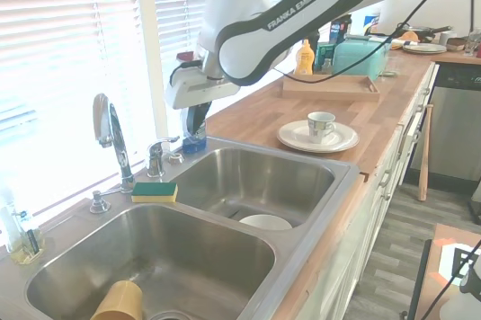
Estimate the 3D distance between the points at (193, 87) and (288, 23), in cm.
25.3
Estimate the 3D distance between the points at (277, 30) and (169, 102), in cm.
27.0
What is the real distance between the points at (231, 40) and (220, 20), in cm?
10.2
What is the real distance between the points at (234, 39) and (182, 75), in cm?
16.1
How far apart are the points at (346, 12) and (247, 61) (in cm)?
15.3
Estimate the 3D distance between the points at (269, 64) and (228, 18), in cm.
13.7
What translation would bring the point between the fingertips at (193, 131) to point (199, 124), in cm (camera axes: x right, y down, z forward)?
1.4, -1.1, -2.6
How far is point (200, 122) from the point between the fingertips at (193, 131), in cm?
3.6
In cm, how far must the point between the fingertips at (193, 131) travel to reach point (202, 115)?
5.5
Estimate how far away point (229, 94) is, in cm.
81.2
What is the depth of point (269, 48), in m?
0.542
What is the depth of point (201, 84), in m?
0.726
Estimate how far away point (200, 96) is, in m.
0.745
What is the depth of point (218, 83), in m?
0.759
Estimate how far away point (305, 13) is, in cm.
50.1
